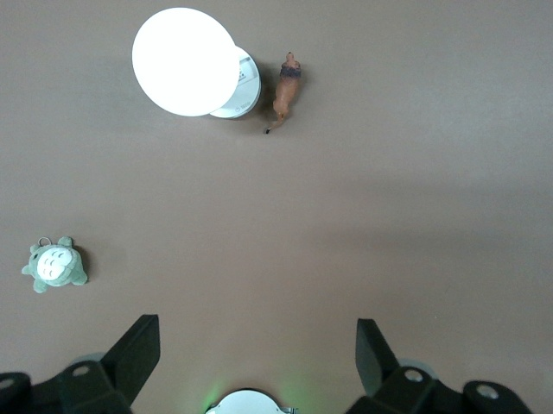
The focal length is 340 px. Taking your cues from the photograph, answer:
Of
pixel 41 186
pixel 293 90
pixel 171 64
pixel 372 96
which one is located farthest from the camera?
pixel 41 186

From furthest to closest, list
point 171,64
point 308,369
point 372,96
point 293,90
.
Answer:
1. point 308,369
2. point 372,96
3. point 293,90
4. point 171,64

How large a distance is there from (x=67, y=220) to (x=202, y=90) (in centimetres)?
44.8

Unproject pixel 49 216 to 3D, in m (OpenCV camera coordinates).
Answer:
(-0.447, 0.012, 0.647)

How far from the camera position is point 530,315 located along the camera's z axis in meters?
0.67

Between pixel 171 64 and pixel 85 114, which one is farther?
pixel 85 114

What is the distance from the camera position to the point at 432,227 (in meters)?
0.64

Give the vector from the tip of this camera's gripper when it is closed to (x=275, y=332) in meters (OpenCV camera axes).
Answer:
(0.002, 0.190, 0.528)

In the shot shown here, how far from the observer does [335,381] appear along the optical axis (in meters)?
0.71

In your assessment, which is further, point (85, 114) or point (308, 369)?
point (308, 369)

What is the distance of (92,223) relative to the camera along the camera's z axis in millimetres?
649

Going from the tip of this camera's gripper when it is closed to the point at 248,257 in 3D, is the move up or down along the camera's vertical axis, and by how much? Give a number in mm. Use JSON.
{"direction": "down", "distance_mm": 29}

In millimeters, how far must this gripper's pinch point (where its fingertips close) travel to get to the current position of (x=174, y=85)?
310

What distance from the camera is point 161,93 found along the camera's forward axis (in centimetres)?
37.1

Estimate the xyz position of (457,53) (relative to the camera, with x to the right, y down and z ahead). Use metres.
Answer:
(0.306, -0.270, 0.570)

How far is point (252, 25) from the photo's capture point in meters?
0.57

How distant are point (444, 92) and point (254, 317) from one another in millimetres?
556

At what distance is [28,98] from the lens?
59.9 cm

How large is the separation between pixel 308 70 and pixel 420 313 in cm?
52.1

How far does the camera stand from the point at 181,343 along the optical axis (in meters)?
0.70

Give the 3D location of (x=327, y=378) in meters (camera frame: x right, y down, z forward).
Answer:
(0.104, 0.360, 0.714)

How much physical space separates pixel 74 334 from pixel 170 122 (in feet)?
1.62

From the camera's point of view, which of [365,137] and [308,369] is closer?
[365,137]

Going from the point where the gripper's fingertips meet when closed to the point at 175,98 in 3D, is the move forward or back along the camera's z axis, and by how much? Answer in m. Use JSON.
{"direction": "forward", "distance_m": 0.212}

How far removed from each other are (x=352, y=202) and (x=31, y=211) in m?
0.62

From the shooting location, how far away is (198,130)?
607 millimetres

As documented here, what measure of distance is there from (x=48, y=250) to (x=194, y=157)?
32.5cm
